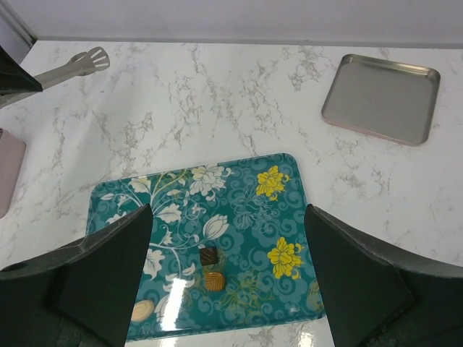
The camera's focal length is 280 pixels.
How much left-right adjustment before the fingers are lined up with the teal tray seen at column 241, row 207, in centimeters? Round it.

It's 2 cm to the right.

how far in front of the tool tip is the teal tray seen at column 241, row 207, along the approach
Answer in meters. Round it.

Close to 0.18 m.

